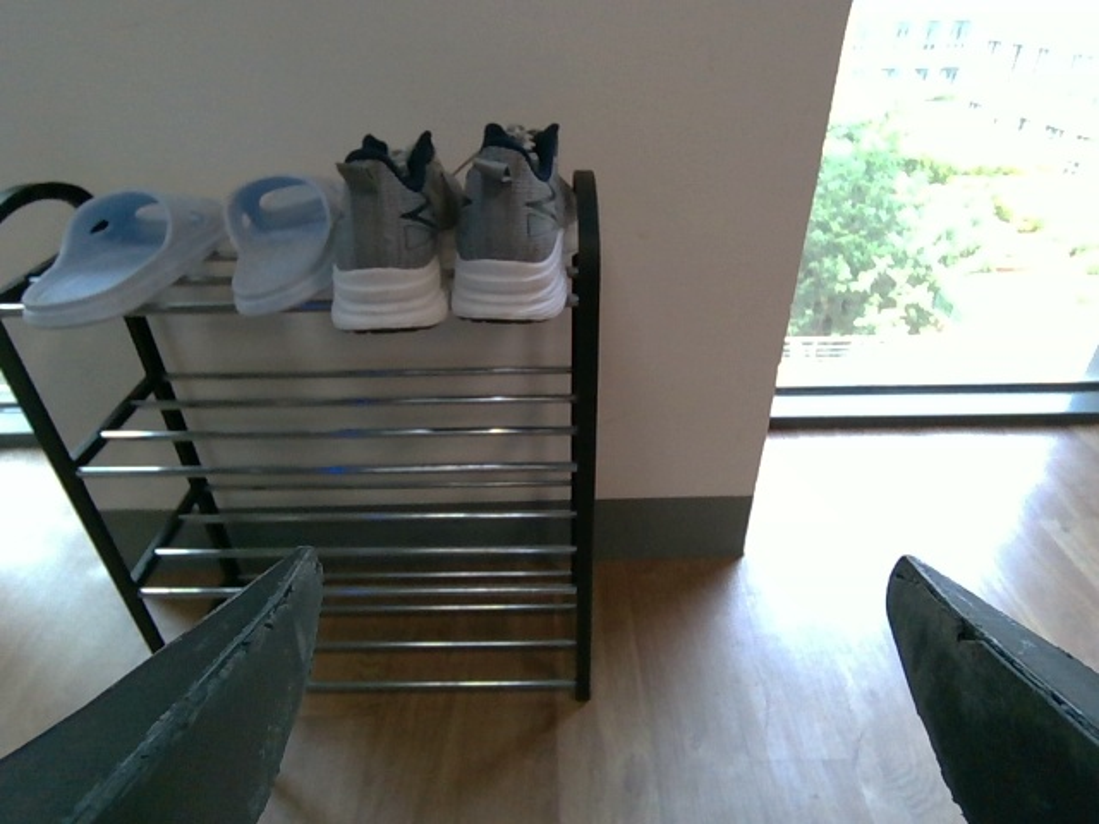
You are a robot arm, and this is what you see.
Input: Check the length of the pale blue moulded open-toe slide near 131,241. Tell me briefly.
Output: Approximately 6.1 in.
Input: Between the green tree near 868,278 and the pale blue moulded open-toe slide near 131,241, which is at greater depth? Answer in a sentence.
Output: The green tree lies farther out.
Input: How much distance separates the camera from the sneaker near 402,198? Answer in a sentence.
Output: Its depth is about 17.9 in.
